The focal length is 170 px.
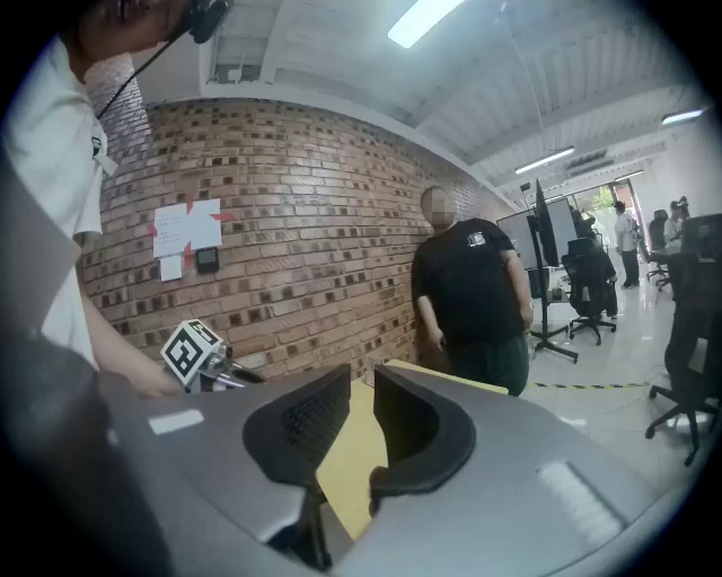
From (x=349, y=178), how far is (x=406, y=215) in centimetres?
47.2

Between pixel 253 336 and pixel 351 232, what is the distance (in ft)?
2.221

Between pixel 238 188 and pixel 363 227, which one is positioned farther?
pixel 363 227

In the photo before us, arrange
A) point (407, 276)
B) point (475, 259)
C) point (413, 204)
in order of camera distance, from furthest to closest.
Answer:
point (413, 204)
point (407, 276)
point (475, 259)

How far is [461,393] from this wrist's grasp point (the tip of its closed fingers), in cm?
6.9

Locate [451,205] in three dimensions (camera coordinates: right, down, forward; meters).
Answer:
(0.542, -0.460, 0.903)

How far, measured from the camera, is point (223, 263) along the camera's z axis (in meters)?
0.568

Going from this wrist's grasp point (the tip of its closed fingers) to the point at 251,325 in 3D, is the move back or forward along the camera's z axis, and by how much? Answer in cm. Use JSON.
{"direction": "forward", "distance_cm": 49.1}

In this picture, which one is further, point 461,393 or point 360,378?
point 360,378

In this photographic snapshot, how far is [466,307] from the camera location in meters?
0.747

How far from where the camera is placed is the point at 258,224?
65.3 cm

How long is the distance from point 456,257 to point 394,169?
0.843m

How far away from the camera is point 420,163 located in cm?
137.0

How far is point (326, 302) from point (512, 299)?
909mm

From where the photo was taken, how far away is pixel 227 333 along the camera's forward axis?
546mm

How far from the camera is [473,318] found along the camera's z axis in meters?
0.722

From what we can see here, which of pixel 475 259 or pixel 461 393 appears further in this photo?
pixel 475 259

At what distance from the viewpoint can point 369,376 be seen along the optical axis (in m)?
0.724

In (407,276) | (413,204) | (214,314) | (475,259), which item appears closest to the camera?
(214,314)

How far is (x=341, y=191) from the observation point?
0.887 meters

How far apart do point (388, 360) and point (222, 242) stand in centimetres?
99.5

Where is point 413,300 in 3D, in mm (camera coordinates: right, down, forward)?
(335, 115, 1062)

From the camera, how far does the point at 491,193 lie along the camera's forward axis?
2651 mm

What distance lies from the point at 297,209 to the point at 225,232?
33.9cm

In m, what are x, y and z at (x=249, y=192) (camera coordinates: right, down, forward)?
(-0.503, -0.409, 0.639)

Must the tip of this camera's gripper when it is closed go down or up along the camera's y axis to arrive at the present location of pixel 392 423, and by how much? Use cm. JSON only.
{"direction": "down", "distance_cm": 2.7}

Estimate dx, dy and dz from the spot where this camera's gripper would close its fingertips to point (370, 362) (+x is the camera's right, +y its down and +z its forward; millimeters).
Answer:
(55, 355, 715)
